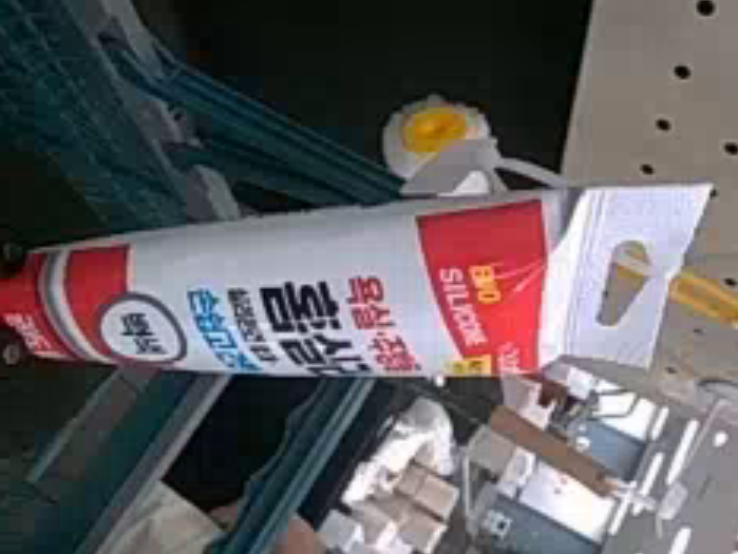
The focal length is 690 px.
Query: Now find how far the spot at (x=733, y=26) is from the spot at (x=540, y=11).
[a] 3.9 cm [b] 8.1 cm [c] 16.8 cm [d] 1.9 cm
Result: b
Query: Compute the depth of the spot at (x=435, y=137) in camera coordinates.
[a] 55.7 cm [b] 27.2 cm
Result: b
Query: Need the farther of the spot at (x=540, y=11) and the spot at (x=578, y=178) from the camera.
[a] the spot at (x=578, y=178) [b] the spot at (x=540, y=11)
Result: a
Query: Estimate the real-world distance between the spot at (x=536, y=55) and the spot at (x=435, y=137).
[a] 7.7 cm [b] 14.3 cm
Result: a
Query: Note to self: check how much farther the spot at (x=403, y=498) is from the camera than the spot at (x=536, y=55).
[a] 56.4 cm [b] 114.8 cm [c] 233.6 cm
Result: b
